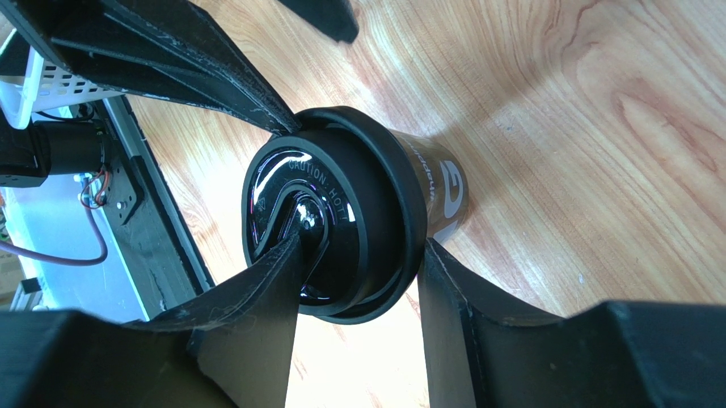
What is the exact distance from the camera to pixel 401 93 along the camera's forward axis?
0.738 ft

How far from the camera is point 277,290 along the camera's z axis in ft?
0.332

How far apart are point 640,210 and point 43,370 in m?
0.206

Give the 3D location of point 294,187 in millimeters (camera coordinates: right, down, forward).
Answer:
(-24, -6, 137)

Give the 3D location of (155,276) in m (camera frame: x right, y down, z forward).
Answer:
(-0.245, 0.089, 0.437)

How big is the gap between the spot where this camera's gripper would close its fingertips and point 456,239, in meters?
0.090

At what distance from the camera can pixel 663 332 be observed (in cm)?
3.2

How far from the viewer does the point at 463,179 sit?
0.202m

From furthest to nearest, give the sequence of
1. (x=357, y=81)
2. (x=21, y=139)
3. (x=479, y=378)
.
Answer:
(x=21, y=139) → (x=357, y=81) → (x=479, y=378)

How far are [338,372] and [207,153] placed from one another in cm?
23.0

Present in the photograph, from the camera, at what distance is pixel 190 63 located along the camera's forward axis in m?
0.119

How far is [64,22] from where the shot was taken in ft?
0.363

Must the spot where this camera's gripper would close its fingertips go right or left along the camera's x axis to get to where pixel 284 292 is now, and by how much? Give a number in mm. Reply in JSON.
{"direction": "left", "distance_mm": 22}

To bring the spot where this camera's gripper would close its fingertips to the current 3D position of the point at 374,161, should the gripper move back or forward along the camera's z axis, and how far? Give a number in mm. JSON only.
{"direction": "back", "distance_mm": 21}

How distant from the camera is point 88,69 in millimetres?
128

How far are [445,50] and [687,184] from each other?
0.429 feet

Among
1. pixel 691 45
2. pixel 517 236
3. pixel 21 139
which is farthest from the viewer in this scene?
pixel 21 139

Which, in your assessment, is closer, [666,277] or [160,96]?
[160,96]

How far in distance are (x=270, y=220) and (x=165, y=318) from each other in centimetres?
7.9

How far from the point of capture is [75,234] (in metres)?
0.580

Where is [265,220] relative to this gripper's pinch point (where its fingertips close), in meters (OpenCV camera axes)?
(-0.038, -0.010, 0.002)

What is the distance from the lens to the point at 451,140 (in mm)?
211

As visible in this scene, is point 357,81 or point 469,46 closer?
point 469,46

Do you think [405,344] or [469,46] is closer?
[469,46]

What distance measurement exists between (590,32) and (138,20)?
0.601ft

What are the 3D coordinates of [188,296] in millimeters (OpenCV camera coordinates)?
(-189, 104, 404)

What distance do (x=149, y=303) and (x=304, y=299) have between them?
0.401 m
